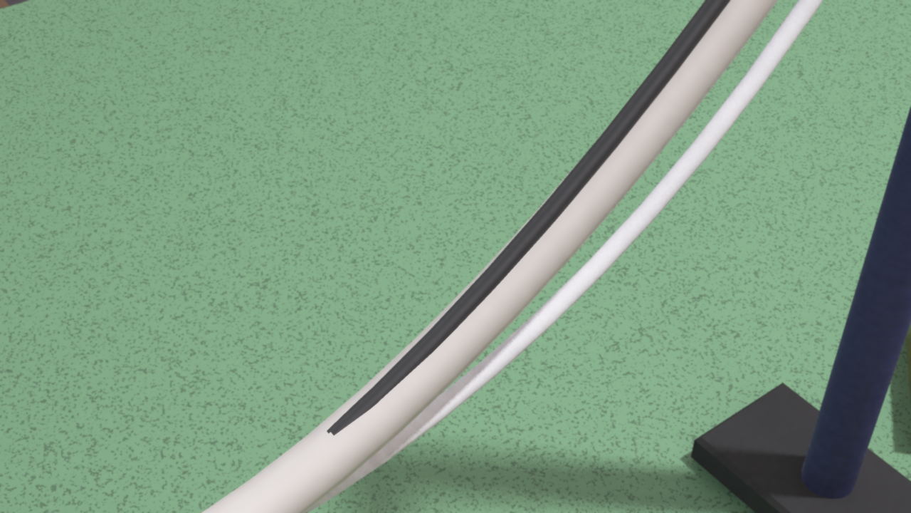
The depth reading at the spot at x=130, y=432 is 22.1 inches.
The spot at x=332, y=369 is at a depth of 23.3 inches.
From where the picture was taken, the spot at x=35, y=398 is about 22.6 inches away.
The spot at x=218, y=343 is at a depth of 23.7 inches.
